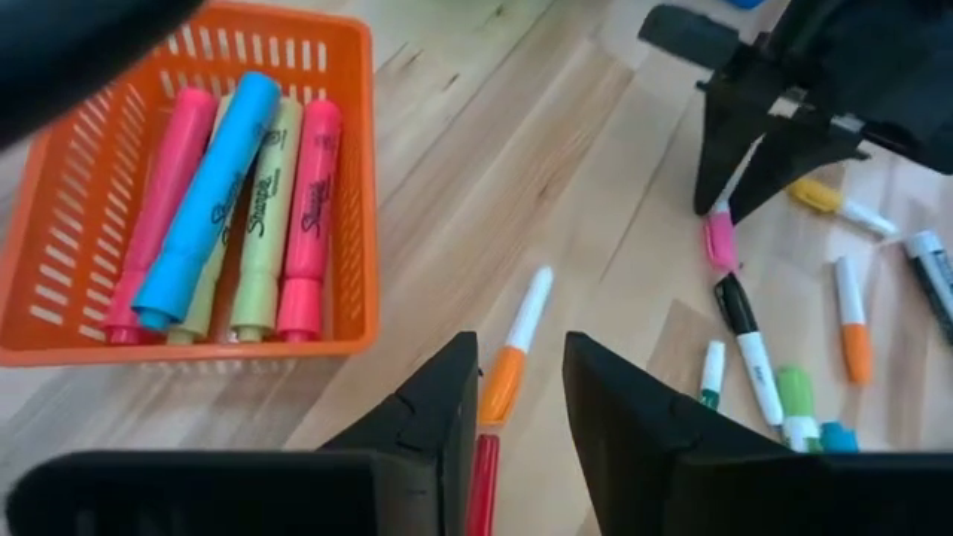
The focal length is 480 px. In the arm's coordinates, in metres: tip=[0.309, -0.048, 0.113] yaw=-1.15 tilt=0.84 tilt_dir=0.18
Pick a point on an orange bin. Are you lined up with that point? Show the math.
Orange bin: at (81, 320)
Going straight down, the gripper lands at: (432, 432)
Gap right in the picture: about -0.136 m
Gap up in the picture: about 0.030 m
Picture right, in the arm's axes = (cos(yaw), sin(yaw)) = (cos(-1.15), sin(-1.15)) = (0.408, -0.913)
Picture up, in the arm's axes = (-sin(yaw), cos(yaw)) = (0.913, 0.408)
Move = gap right * picture right + gap up * picture up = -0.136 * (0.408, -0.913) + 0.030 * (0.913, 0.408) = (-0.028, 0.136) m
New position = tip + move = (0.309, -0.048) + (-0.028, 0.136) = (0.281, 0.088) m
Distance to move = sqrt((-0.028)^2 + 0.136^2) = 0.139 m
Lined up (within 0.02 m)? 0.139 >= 0.02, so no
